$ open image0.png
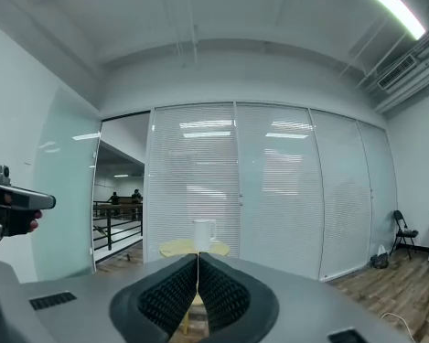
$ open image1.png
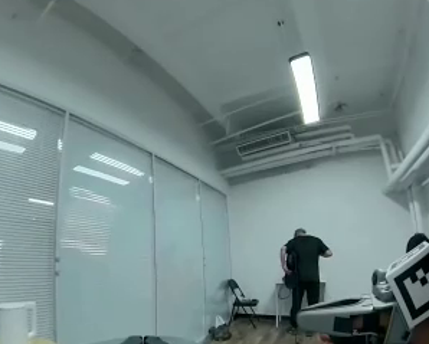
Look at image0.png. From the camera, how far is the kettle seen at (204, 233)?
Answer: ~1.07 m
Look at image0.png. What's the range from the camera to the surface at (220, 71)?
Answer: ~1.94 m
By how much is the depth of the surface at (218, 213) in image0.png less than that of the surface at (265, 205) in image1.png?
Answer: 2.78 m
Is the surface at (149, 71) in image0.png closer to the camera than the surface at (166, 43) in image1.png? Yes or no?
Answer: Yes
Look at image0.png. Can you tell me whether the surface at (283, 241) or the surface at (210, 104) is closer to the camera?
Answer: The surface at (283, 241)
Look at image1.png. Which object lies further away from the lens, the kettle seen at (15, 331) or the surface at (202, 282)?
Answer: The surface at (202, 282)
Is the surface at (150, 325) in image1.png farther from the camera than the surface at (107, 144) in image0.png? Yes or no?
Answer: No
